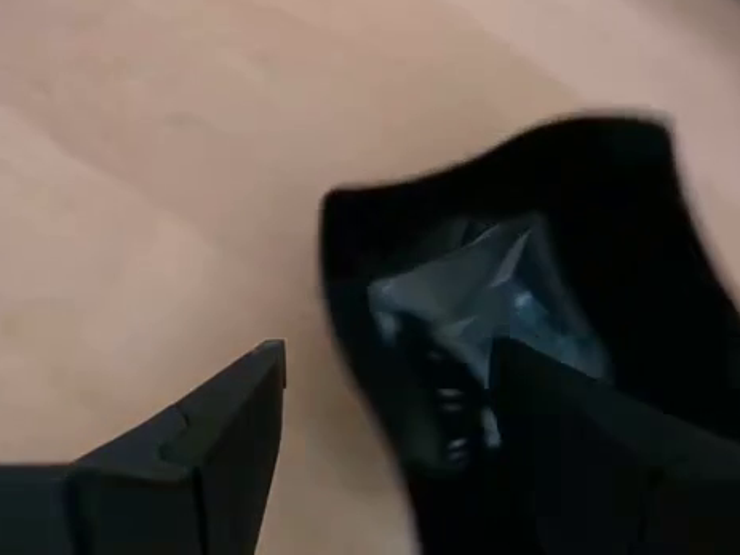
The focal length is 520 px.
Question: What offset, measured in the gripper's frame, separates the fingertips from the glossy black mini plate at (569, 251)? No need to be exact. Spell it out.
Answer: right: four centimetres, up: two centimetres and forward: two centimetres

